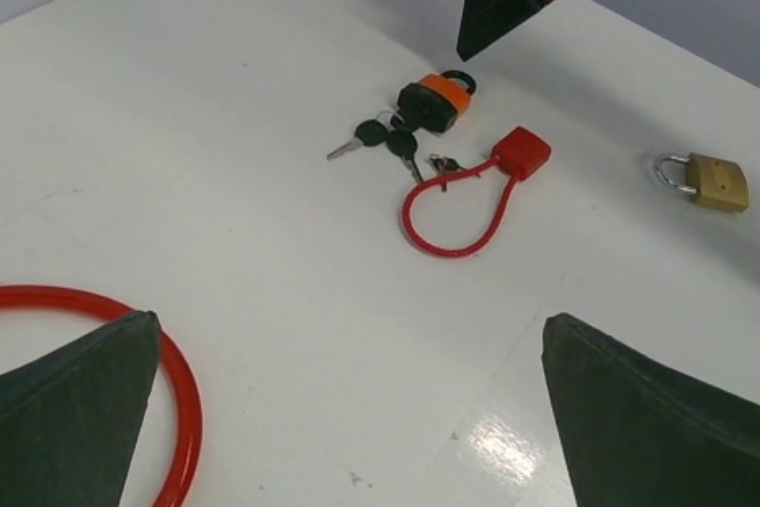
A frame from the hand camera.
In the real scene, the key seen at x=371, y=131 and the brass padlock seen at x=716, y=183 are separated by twenty-seven centimetres, point to point.
